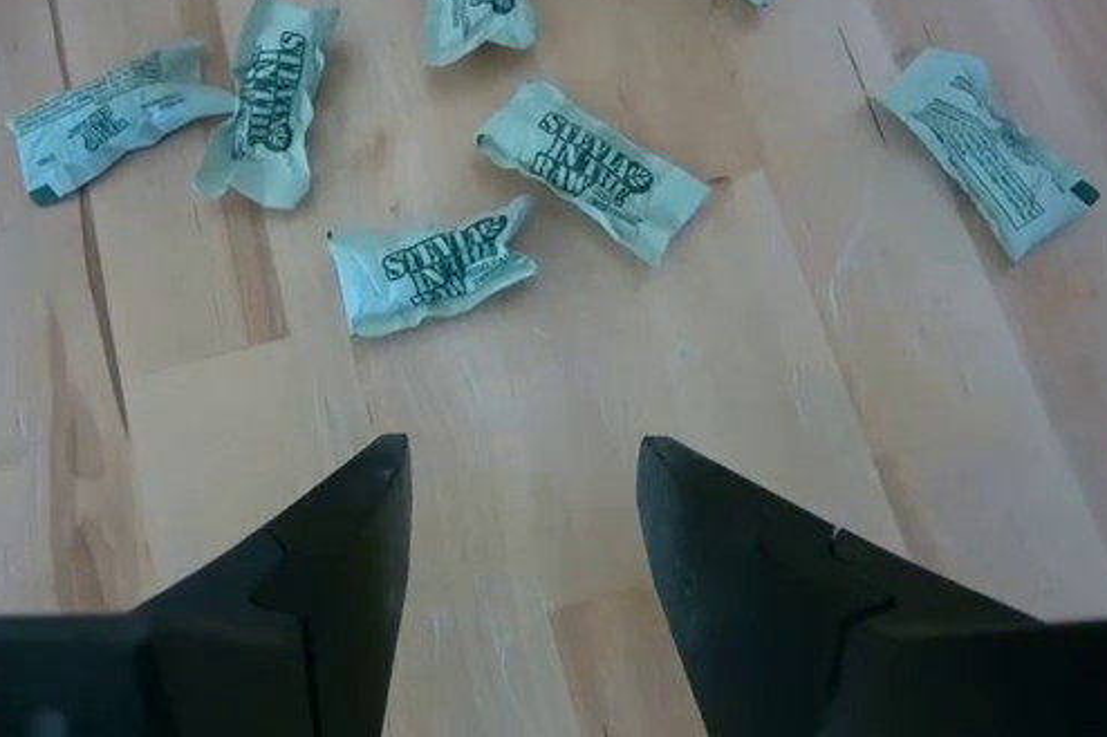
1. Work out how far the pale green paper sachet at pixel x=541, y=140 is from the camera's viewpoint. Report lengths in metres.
0.182 m
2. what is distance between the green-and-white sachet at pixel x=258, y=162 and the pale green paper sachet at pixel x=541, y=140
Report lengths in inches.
2.8 in
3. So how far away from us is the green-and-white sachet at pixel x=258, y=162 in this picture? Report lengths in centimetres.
18.5 cm
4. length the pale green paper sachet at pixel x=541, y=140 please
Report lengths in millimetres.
55 mm
